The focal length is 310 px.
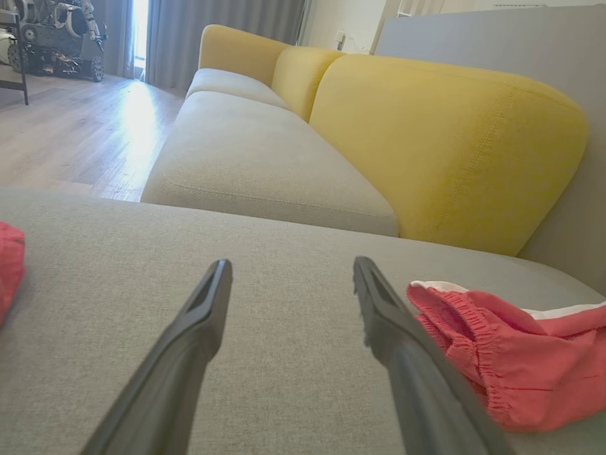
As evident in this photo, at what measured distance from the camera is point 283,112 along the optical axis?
4.624 ft

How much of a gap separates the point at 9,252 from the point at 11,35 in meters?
3.27

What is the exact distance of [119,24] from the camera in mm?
2862

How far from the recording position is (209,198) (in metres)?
0.57

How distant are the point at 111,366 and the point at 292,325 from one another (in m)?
0.14

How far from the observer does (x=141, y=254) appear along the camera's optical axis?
0.972 ft

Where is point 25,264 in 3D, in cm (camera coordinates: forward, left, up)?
(24.6, 23.7, -3.1)

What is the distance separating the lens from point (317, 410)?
205mm

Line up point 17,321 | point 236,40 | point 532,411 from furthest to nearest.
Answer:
point 236,40, point 532,411, point 17,321

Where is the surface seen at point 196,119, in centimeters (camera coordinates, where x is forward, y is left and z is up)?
(91.3, 31.5, 31.9)

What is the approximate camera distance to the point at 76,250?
0.28 meters

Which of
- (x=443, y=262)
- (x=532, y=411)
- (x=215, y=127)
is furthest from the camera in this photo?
(x=215, y=127)

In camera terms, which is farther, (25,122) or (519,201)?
(25,122)

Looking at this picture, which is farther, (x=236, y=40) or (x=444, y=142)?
(x=236, y=40)

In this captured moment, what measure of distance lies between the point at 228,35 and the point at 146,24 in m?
1.09

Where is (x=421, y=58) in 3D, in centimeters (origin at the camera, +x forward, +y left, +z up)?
(133.8, -50.2, 71.4)

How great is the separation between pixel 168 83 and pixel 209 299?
12.278ft

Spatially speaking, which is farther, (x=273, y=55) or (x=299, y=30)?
(x=299, y=30)

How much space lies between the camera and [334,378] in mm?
229

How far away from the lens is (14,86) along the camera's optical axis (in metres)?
1.60

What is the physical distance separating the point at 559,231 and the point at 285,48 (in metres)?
2.43

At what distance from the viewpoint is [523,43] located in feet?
2.96

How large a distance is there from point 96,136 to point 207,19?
218.8 centimetres
